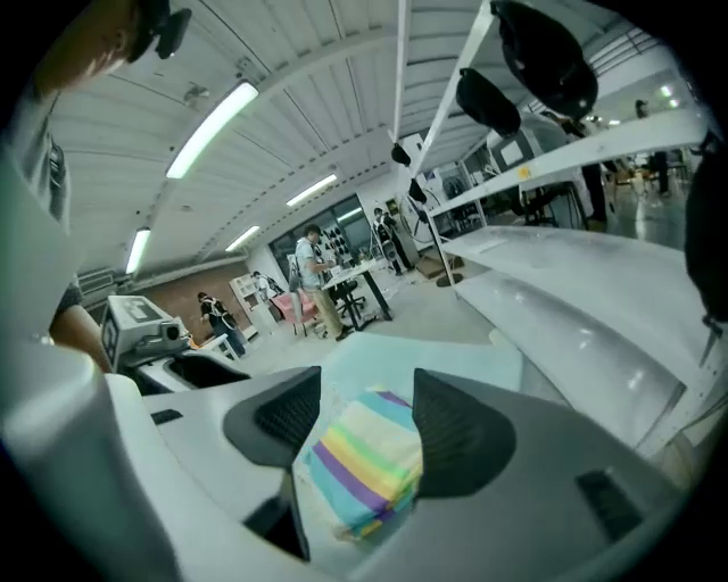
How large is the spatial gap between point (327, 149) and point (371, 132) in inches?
36.12

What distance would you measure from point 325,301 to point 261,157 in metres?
2.418

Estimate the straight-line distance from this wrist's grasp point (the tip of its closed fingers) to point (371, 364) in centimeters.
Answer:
44.2

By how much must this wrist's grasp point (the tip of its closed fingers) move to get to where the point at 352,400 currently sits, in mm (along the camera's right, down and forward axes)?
(-28, 238, 284)

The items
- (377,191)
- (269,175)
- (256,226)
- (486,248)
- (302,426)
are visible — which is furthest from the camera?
(377,191)

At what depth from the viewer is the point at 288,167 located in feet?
8.654

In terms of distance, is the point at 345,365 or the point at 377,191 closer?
the point at 345,365

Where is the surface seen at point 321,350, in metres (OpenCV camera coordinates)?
(-0.604, 0.878, 2.226)

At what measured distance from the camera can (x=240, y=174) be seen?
2086 mm

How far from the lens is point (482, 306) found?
126.1 centimetres

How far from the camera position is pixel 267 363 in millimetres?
2556

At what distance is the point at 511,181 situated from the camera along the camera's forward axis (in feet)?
1.448

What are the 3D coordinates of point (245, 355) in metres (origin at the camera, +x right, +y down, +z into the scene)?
(-2.916, 1.669, 3.506)

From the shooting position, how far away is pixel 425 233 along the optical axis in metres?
4.338

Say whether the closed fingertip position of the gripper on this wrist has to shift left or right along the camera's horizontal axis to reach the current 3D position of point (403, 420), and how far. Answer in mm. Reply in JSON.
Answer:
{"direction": "right", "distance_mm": 79}

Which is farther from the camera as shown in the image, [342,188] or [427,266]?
[342,188]

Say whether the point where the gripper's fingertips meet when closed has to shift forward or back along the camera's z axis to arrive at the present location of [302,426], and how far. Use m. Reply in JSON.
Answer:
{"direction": "back", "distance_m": 0.034}

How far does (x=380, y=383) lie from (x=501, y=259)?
2.905 feet

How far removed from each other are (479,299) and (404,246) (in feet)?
10.773

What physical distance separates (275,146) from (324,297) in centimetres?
236.6

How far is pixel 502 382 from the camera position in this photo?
0.255 meters

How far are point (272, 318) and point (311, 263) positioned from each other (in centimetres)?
384.7

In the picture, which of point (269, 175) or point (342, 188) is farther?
point (342, 188)

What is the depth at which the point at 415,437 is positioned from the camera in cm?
22.9

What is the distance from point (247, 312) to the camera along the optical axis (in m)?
4.793

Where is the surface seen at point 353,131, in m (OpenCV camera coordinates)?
(-0.216, -2.706, 2.390)

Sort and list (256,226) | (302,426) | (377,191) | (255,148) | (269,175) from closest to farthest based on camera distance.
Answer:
(302,426), (255,148), (269,175), (256,226), (377,191)
